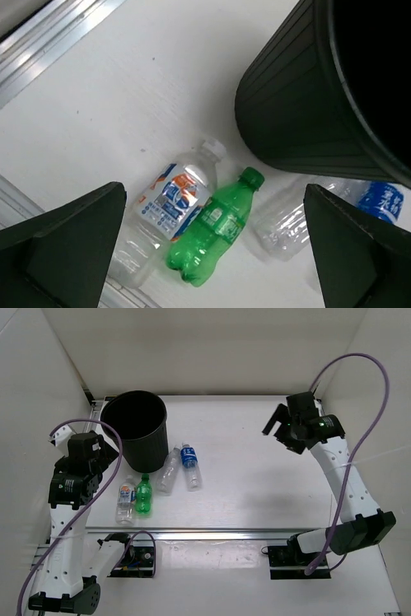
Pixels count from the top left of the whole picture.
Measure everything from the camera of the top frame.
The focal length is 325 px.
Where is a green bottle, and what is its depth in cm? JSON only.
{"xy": [214, 229], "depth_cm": 38.2}
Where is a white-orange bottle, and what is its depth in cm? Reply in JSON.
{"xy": [173, 204], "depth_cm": 36.4}
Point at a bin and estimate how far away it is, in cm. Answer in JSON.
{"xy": [296, 109], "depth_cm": 27.5}
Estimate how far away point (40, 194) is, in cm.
38.5
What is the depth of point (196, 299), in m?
0.426
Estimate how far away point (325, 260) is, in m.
0.117
